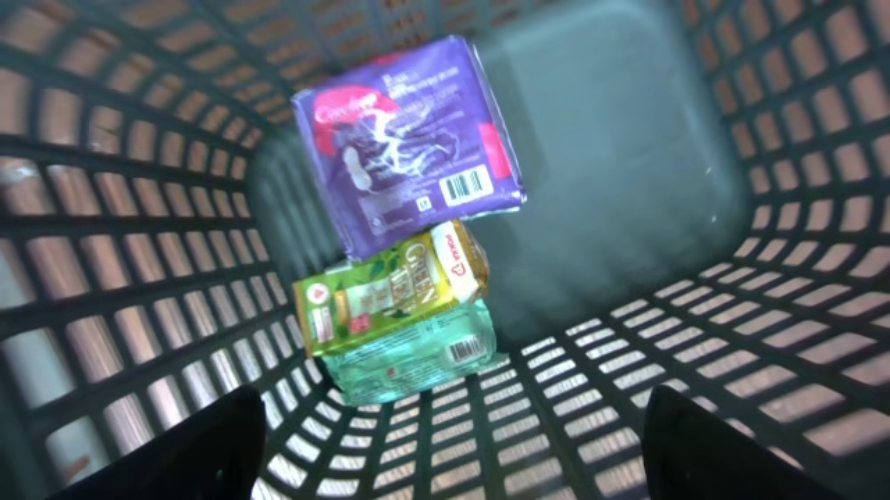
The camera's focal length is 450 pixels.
Question: Depth of the purple packet at pixel <399, 122> from the viewer?
Options: 7 in | 12 in | 4 in | 2 in
Answer: 12 in

Question: Check whether the width of the purple packet at pixel <399, 122> is under 10 in.
Options: No | Yes
Answer: Yes

